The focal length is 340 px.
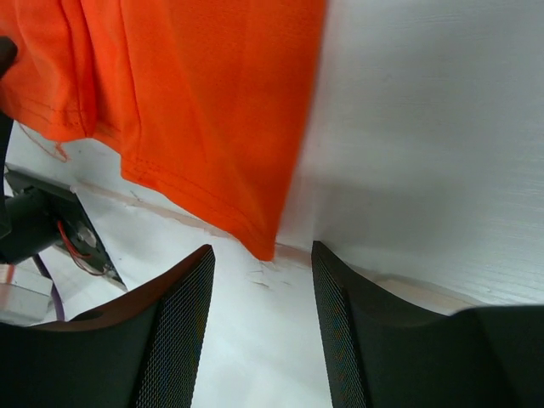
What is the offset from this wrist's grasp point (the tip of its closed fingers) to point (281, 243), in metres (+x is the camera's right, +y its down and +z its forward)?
(0.009, -0.002, 0.013)

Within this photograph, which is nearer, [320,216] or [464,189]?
[464,189]

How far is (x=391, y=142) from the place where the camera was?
106 mm

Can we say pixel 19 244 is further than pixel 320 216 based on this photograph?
Yes

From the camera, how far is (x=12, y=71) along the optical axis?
0.680ft

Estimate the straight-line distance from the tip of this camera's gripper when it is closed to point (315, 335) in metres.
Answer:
0.067

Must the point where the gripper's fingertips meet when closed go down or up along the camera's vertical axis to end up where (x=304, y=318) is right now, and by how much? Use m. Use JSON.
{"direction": "down", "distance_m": 0.040}

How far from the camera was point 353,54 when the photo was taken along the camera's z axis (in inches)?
3.91

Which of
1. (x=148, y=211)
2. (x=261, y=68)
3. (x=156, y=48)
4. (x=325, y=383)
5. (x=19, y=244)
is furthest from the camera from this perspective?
(x=19, y=244)

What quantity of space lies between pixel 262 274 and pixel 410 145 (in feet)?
0.351

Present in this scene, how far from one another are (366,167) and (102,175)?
207 millimetres

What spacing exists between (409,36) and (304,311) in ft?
0.436

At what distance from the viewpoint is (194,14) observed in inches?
4.60

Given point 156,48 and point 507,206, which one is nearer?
point 507,206

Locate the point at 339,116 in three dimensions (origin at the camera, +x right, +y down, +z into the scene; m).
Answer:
(0.022, -0.030, 0.112)

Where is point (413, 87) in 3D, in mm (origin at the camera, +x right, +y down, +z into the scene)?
(40, -34, 94)

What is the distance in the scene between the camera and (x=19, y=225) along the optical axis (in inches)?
12.48

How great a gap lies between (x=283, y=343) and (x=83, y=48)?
0.198 m

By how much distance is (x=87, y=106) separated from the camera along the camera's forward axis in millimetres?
184

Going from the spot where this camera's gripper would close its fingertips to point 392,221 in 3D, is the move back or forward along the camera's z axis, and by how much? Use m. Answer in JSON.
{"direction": "back", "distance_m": 0.029}

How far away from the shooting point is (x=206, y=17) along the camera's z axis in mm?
115

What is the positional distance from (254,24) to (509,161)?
0.087 m

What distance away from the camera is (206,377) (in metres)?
0.343

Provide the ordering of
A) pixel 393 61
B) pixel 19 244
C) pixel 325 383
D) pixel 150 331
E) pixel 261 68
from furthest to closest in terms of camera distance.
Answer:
1. pixel 19 244
2. pixel 325 383
3. pixel 261 68
4. pixel 393 61
5. pixel 150 331

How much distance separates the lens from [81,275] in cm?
41.9

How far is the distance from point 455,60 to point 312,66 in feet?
0.136

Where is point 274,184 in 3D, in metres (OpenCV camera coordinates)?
(0.001, -0.010, 0.139)
